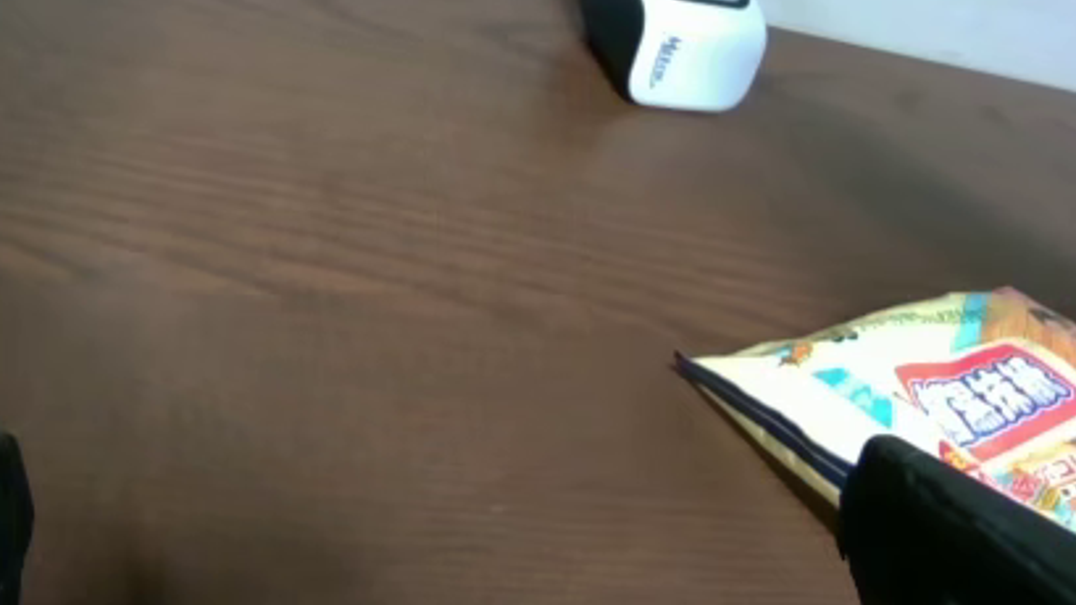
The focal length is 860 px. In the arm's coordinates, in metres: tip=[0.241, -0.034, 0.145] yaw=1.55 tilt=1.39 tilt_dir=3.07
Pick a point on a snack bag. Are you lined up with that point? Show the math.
Snack bag: at (964, 372)
Where the gripper would land if lowered straight down: below the image
Error right in the image: about 0.255 m
Error up in the image: about 0.172 m
Image right, in the arm's axes = (cos(yaw), sin(yaw)) = (cos(1.55), sin(1.55)) = (0.021, 1.000)
Image up, in the arm's axes = (-sin(yaw), cos(yaw)) = (-1.000, 0.021)
Move = error right * image right + error up * image up = 0.255 * (0.021, 1.000) + 0.172 * (-1.000, 0.021) = (-0.167, 0.259) m
Goal = tip + move = (0.241, -0.034) + (-0.167, 0.259) = (0.074, 0.225) m
Length of the move = sqrt((-0.167)^2 + 0.259^2) = 0.308 m
Lined up (within 0.02 m)? 0.308 >= 0.02, so no
